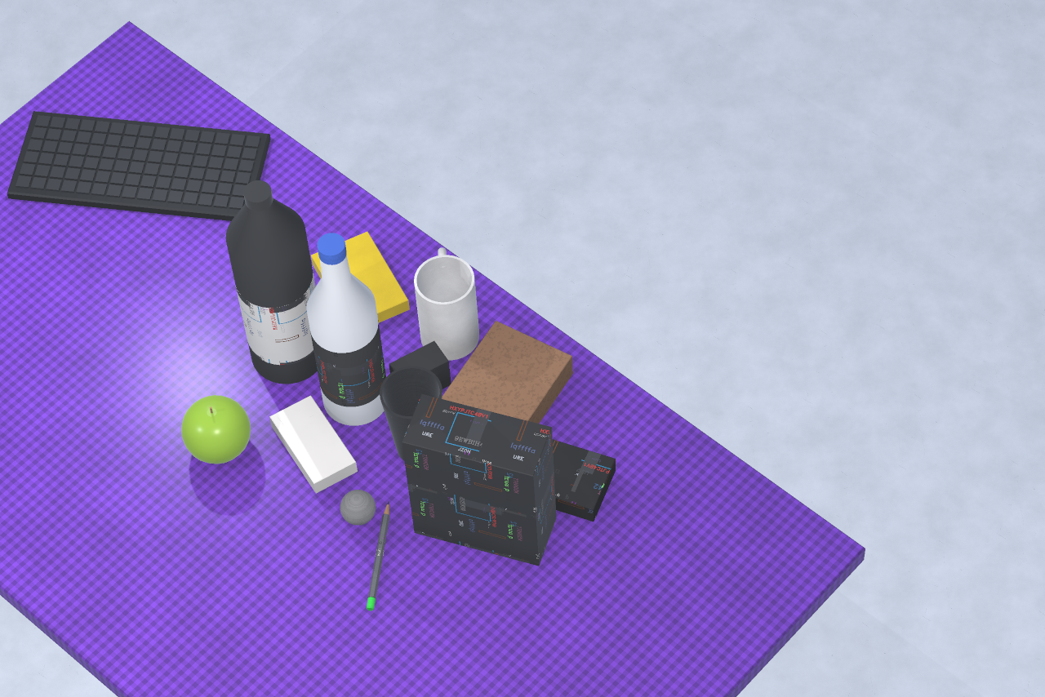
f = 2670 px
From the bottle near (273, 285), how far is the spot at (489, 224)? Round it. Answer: 1.1 metres
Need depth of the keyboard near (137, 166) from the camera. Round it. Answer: 3.3 metres
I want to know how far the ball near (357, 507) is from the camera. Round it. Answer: 3.0 metres
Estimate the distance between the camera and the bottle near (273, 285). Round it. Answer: 2.9 metres
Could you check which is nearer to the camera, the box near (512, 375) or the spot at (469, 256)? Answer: the box near (512, 375)
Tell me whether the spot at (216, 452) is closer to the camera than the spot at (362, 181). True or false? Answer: true
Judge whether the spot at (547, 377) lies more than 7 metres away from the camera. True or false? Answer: false
